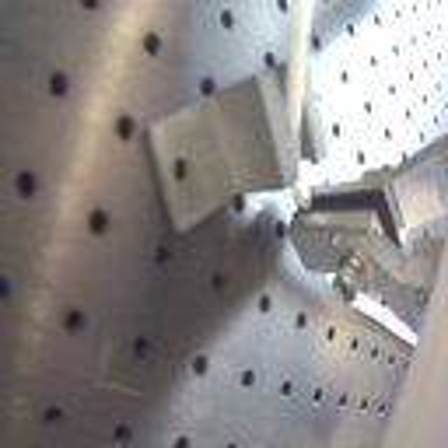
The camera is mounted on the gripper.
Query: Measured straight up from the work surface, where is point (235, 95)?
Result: approximately 16 millimeters
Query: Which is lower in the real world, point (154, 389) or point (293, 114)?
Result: point (154, 389)
